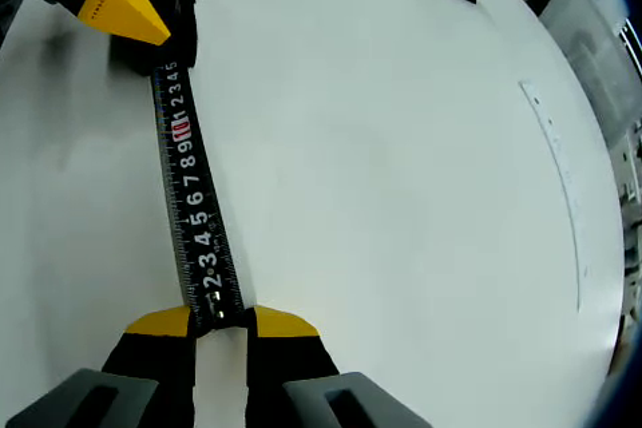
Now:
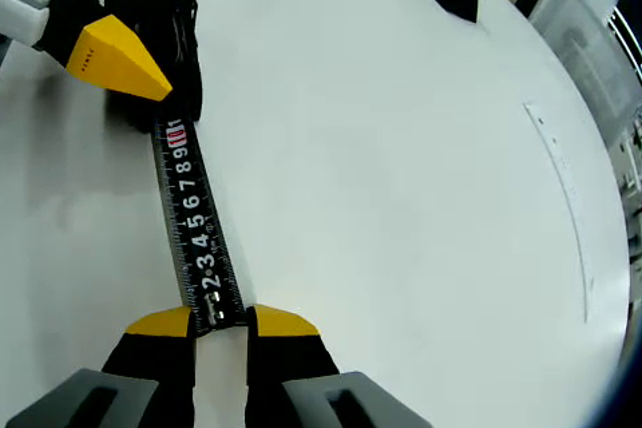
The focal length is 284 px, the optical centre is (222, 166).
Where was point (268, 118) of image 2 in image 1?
[261, 71]
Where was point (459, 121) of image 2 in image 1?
[451, 91]
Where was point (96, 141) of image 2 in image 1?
[99, 89]
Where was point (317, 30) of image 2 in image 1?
out of view
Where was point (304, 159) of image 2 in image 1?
[293, 109]
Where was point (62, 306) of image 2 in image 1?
[54, 242]
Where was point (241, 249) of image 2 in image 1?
[228, 187]
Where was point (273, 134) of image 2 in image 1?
[265, 85]
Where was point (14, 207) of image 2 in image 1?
[16, 152]
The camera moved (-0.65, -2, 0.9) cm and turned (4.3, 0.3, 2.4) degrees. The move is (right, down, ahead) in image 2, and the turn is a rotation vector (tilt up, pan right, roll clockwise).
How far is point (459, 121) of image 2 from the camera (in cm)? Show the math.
Same point in image 1: (451, 91)
Lens distortion: too large to triangulate
Depth: about 16.7 cm
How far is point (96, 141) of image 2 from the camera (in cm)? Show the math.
Same point in image 1: (99, 89)
Lens distortion: too large to triangulate
Depth: about 17.6 cm
